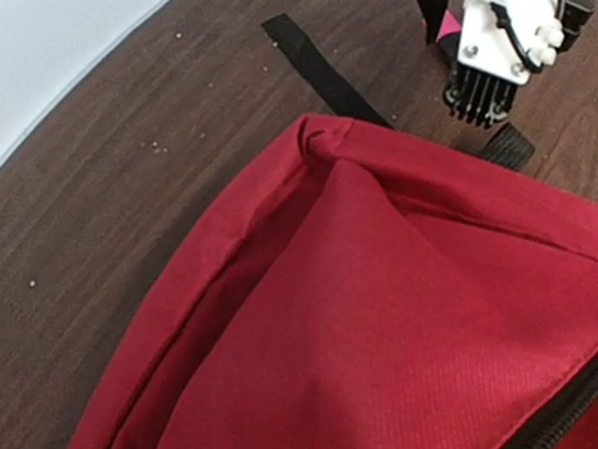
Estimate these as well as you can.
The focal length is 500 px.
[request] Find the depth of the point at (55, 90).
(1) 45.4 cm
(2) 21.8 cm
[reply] (1) 45.4 cm
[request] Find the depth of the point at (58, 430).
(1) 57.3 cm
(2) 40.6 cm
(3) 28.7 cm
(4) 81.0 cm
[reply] (3) 28.7 cm
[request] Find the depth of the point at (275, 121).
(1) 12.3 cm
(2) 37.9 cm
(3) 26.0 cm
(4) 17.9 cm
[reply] (2) 37.9 cm
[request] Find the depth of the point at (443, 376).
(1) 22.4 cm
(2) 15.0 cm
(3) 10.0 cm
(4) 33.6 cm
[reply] (3) 10.0 cm
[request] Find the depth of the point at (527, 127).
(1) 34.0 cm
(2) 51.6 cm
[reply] (1) 34.0 cm
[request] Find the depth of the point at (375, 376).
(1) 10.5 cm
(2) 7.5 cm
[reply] (1) 10.5 cm
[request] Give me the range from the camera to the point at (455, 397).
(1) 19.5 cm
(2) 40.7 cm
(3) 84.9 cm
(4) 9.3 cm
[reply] (4) 9.3 cm
